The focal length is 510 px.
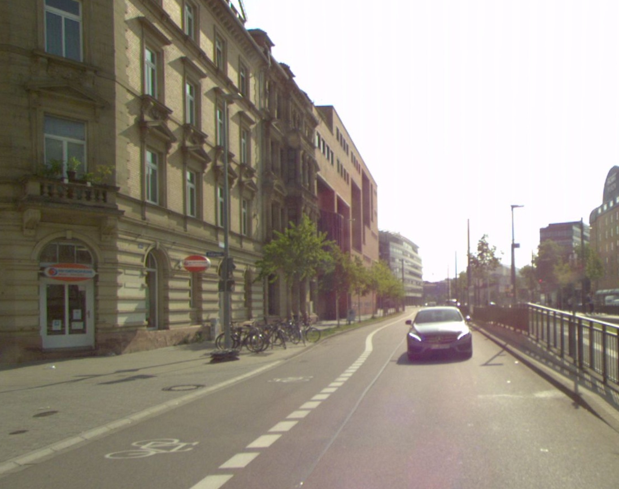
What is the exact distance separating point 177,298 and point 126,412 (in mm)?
13128

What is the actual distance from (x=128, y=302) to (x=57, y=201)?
379cm

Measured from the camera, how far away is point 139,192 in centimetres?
2027

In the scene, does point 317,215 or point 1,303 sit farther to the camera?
point 317,215

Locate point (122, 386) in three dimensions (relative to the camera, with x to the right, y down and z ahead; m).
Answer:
(-3.96, 3.27, 12.68)

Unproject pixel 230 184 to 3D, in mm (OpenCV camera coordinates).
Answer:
(-3404, -2805, 27757)

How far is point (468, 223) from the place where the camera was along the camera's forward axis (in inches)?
1927

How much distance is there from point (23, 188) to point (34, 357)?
484 centimetres

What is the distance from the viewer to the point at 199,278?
24.3 metres

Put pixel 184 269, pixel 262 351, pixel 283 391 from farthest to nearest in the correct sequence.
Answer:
pixel 184 269
pixel 262 351
pixel 283 391

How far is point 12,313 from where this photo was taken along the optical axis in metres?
17.1

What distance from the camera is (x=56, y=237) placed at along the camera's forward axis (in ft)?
58.5

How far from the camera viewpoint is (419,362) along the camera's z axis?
44.9 ft

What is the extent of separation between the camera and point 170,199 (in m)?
22.3

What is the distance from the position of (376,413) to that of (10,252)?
13.5 m

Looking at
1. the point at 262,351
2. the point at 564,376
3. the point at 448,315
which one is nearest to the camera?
the point at 564,376

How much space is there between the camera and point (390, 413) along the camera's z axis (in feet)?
24.6

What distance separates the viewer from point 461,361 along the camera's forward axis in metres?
13.4

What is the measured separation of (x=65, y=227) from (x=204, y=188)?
787 cm

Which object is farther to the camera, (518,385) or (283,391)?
(283,391)

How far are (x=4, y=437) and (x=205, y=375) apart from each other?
20.0ft

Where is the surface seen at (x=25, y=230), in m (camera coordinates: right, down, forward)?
(-7.67, -0.25, 17.30)

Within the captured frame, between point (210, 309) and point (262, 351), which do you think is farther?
point (210, 309)
